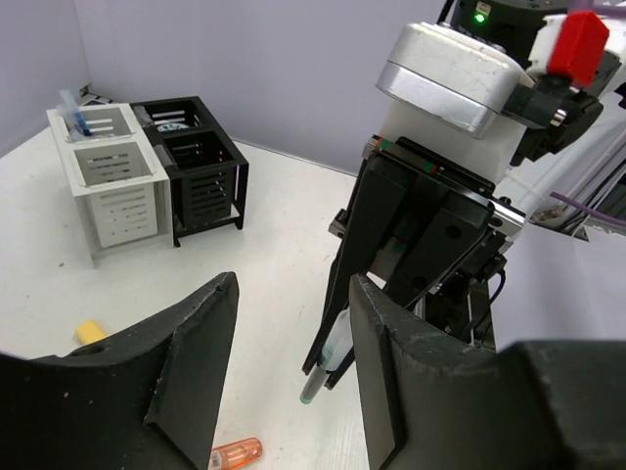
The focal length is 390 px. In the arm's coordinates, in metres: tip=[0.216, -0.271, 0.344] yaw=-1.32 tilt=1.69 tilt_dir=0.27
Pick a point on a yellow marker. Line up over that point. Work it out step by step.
Yellow marker: pixel (90, 332)
Going straight down, the gripper lands: below the picture
Error right in the picture ≈ -0.192 m
Error up in the picture ≈ 0.143 m
Picture right, in the arm's axes = (cos(yaw), sin(yaw)) = (cos(-1.32), sin(-1.32)) = (0.248, -0.969)
Picture up, in the arm's axes = (-sin(yaw), cos(yaw)) = (0.969, 0.248)
Move = error right * picture right + error up * picture up = -0.192 * (0.248, -0.969) + 0.143 * (0.969, 0.248) = (0.091, 0.222) m
Goal = tip + move = (0.216, -0.271) + (0.091, 0.222) = (0.307, -0.049) m
Length of the move = sqrt(0.091^2 + 0.222^2) = 0.240 m
Already lined up (within 0.02 m)? 0.240 >= 0.02, so no
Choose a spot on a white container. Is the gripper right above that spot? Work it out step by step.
White container: pixel (110, 203)
Going straight down, the gripper lands: below the picture
Error right in the picture ≈ -0.198 m
Error up in the picture ≈ 0.266 m
Picture right, in the arm's axes = (cos(yaw), sin(yaw)) = (cos(-1.32), sin(-1.32)) = (0.248, -0.969)
Picture up, in the arm's axes = (-sin(yaw), cos(yaw)) = (0.969, 0.248)
Move = error right * picture right + error up * picture up = -0.198 * (0.248, -0.969) + 0.266 * (0.969, 0.248) = (0.209, 0.258) m
Goal = tip + move = (0.216, -0.271) + (0.209, 0.258) = (0.425, -0.013) m
Length of the move = sqrt(0.209^2 + 0.258^2) = 0.332 m
Lined up (within 0.02 m)? 0.332 >= 0.02, so no
